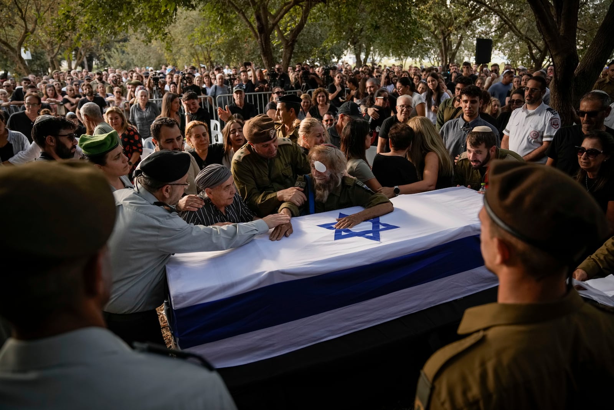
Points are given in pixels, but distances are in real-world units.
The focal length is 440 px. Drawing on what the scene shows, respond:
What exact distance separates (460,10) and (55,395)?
2216 cm

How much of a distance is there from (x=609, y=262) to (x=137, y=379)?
2769 millimetres

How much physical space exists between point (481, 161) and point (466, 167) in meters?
0.26

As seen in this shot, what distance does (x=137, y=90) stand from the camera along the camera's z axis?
782 centimetres

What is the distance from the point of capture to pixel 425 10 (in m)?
20.4

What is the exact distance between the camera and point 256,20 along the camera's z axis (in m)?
13.3

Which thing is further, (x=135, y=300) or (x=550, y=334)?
(x=135, y=300)

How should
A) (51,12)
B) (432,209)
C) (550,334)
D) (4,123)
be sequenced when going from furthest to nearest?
(51,12)
(4,123)
(432,209)
(550,334)

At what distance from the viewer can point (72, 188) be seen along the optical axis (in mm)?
986

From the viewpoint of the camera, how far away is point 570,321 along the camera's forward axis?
120cm

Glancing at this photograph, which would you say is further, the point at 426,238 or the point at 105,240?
the point at 426,238

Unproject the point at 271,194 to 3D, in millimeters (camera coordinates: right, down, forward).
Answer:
(-286, -87, 3549)

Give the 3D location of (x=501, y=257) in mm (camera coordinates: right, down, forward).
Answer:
(544, 147, 1229)

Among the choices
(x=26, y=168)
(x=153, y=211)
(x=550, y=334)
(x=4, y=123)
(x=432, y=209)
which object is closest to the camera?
(x=26, y=168)

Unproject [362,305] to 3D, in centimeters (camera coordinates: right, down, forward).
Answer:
(34, 62, 273)

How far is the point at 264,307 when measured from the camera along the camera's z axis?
2.47 m

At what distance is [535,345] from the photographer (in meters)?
1.15

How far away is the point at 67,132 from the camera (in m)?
3.81

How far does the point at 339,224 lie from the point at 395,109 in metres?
4.89

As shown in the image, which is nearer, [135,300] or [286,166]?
[135,300]

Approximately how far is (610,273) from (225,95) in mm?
9646

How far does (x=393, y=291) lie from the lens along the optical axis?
281cm

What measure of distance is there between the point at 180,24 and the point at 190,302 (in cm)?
4074
